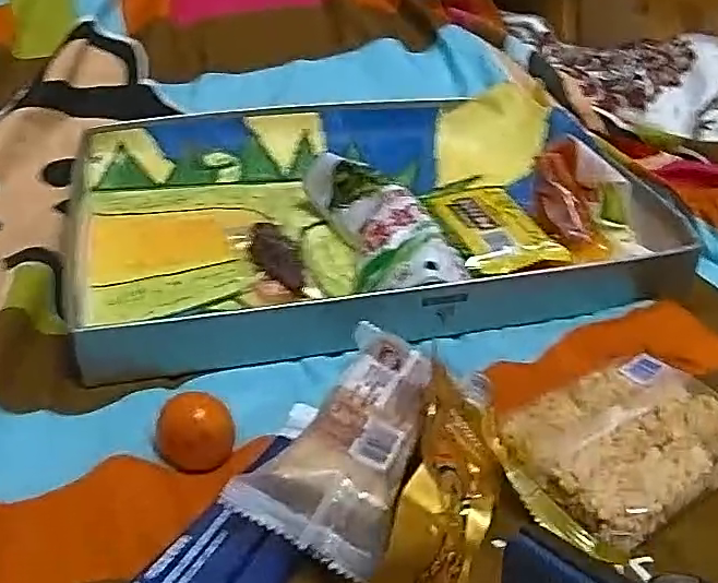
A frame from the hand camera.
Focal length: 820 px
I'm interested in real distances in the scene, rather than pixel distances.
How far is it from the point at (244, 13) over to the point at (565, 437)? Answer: 50.2 cm
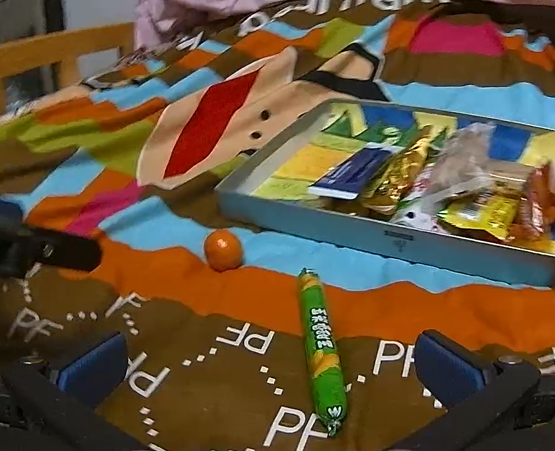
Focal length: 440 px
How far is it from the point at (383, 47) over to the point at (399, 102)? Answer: 11.3 cm
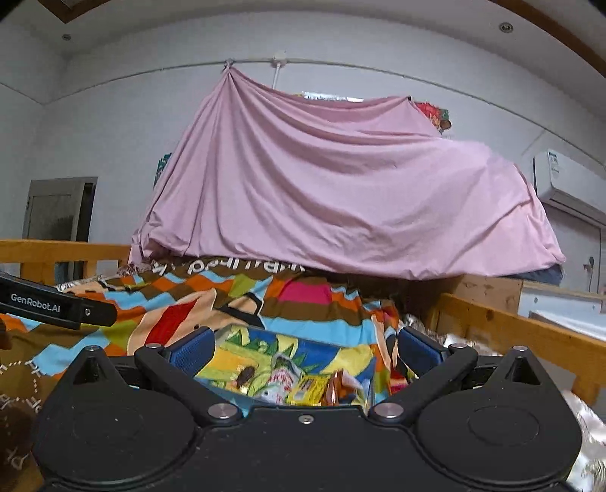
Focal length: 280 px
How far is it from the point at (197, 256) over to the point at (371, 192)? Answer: 66.0 cm
